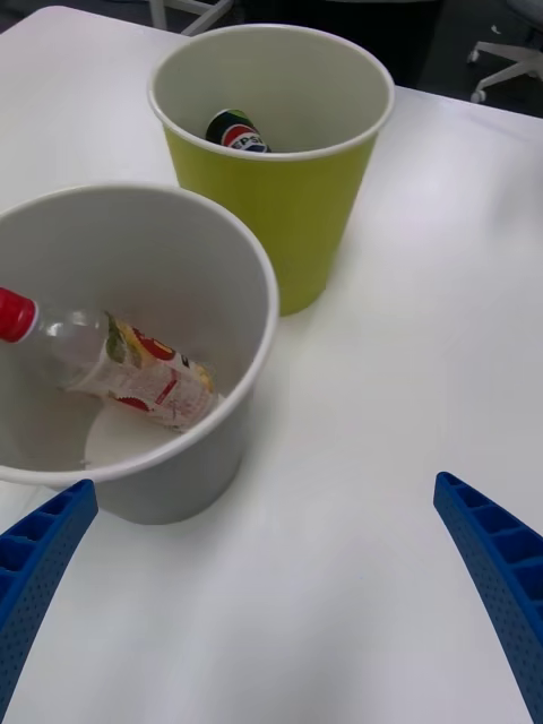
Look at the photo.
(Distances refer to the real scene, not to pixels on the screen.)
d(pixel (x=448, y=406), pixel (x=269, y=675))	304 millimetres
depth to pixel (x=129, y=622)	373 millimetres
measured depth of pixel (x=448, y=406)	473 millimetres
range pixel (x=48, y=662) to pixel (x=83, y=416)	207 millimetres
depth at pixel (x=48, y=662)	358 millimetres
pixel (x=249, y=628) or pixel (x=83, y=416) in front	pixel (x=249, y=628)
